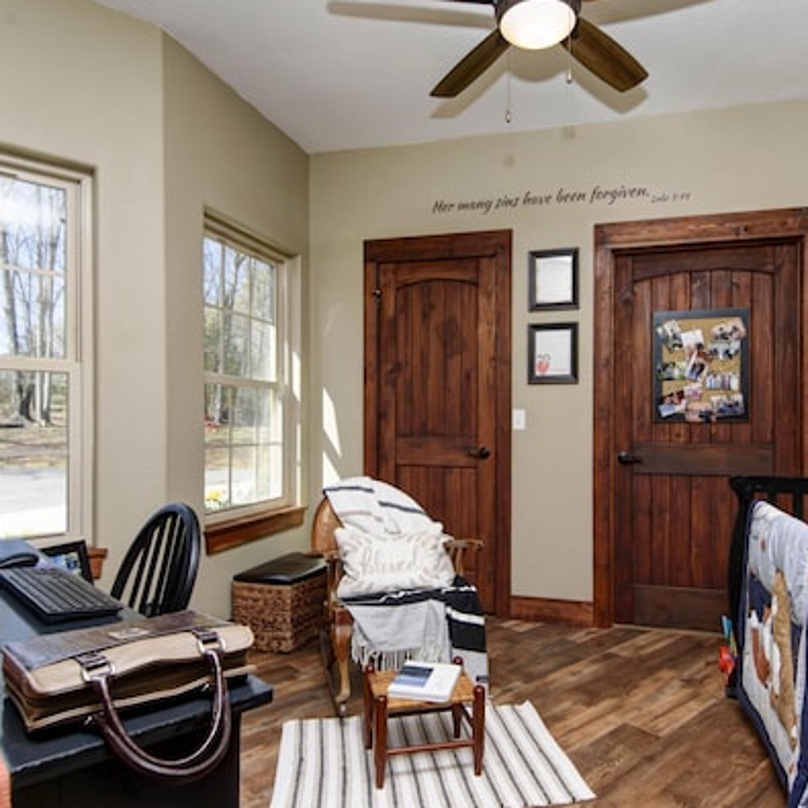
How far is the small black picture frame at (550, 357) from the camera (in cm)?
373.0
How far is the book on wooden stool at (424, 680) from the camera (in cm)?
211.3
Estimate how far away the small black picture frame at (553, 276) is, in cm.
373.2
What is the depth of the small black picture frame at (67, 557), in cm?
214.8
